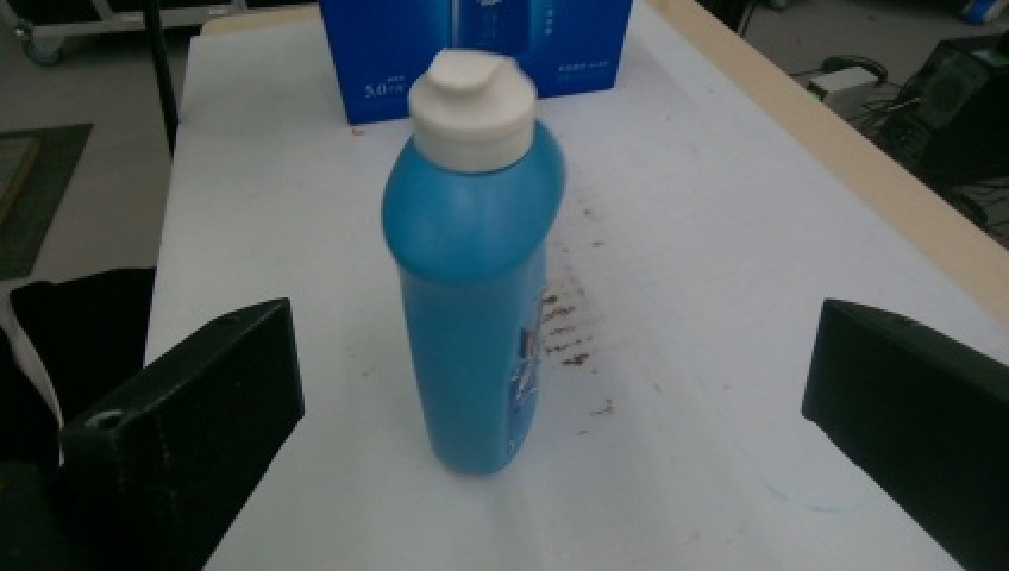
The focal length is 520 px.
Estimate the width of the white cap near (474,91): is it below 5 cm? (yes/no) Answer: yes
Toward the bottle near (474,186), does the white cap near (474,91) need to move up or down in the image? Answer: down
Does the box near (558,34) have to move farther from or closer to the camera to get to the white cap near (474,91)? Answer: closer
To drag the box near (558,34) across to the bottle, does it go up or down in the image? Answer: down
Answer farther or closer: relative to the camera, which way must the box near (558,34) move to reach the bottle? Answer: closer
